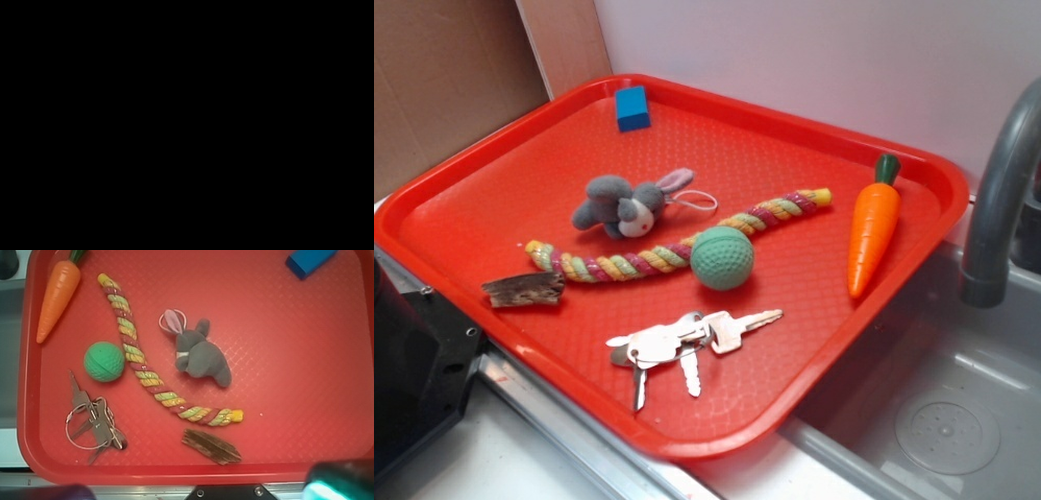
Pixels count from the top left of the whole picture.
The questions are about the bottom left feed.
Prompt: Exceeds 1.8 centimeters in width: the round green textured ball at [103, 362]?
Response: Yes

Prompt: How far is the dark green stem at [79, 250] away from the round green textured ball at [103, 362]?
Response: 14.4 centimeters

